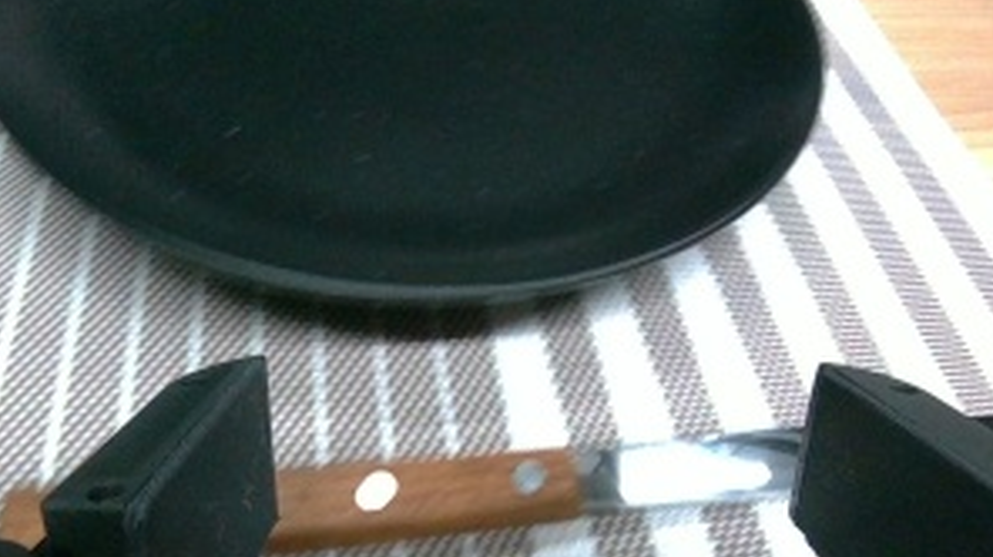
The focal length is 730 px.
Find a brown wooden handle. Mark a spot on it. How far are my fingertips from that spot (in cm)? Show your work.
Where the fingertips would meet: pixel (531, 431), depth ≈ 11.4 cm
Brown wooden handle: pixel (347, 504), depth ≈ 12.6 cm
Forward = object depth - fingertip depth = 12.6 - 11.4 = 1.2 cm
Right of the fingertips ≈ -3.1 cm
Down from the fingertips ≈ 1.4 cm
Distance = √(forward² + right² + down²) = √(1.2² + (-3.1)² + 1.4²) = 3.6 cm
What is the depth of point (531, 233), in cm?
15.9
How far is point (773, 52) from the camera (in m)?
0.193
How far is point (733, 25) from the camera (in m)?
0.208
